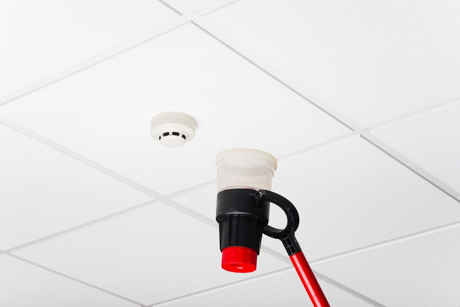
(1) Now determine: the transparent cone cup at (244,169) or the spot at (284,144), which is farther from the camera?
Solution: the spot at (284,144)
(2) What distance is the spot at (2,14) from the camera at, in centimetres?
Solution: 226.6 cm
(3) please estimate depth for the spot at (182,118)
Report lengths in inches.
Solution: 101.6 in
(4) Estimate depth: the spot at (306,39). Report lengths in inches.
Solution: 91.2 in
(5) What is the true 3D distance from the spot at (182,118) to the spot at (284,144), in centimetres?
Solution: 34.8 cm
